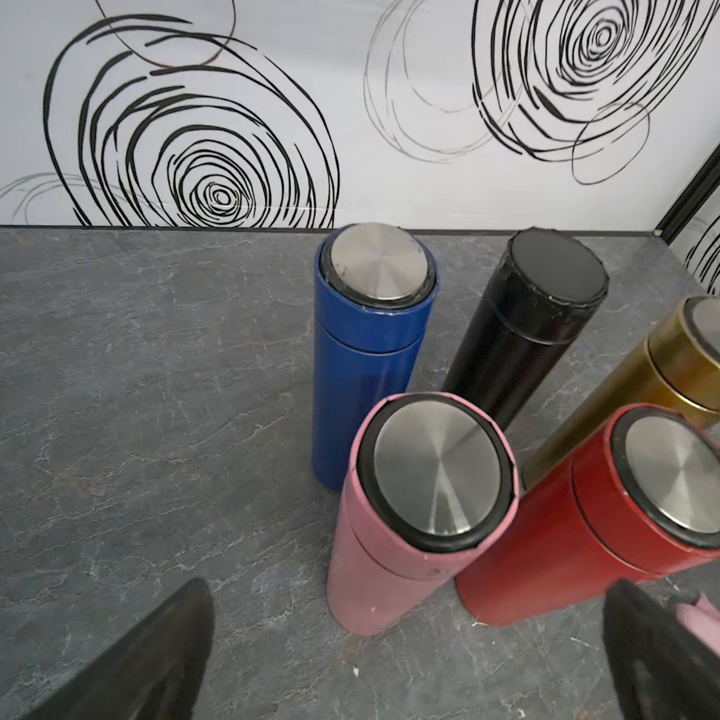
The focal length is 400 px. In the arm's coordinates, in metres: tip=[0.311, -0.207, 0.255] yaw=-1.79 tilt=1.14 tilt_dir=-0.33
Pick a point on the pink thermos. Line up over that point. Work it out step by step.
Pink thermos: pixel (386, 561)
Going straight down, the gripper lands at: (330, 663)
Offset right in the picture ~ 0.003 m
Offset up in the picture ~ 0.018 m
Picture right, in the arm's axes = (cos(yaw), sin(yaw)) = (cos(-1.79), sin(-1.79)) = (-0.217, -0.976)
Picture up, in the arm's axes = (-sin(yaw), cos(yaw)) = (0.976, -0.217)
Move = offset right * picture right + offset up * picture up = 0.003 * (-0.217, -0.976) + 0.018 * (0.976, -0.217) = (0.017, -0.007) m
Target = tip + move = (0.311, -0.207) + (0.017, -0.007) = (0.328, -0.214) m
Length of the move = sqrt(0.017**2 + (-0.007)**2) = 0.018 m
Lined up before moving (within 0.02 m)? 0.018 < 0.02, so yes
